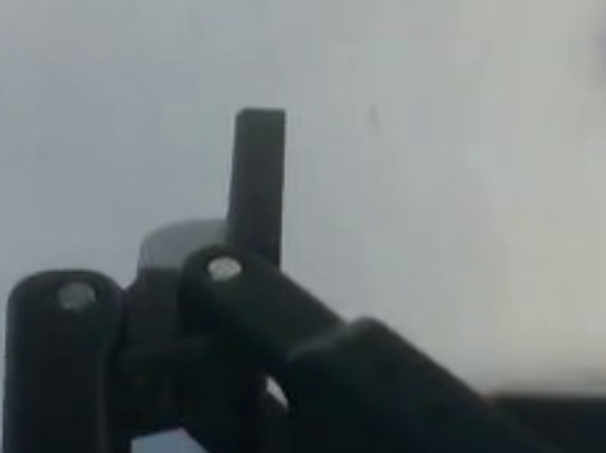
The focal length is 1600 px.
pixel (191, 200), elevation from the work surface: 0.000 meters
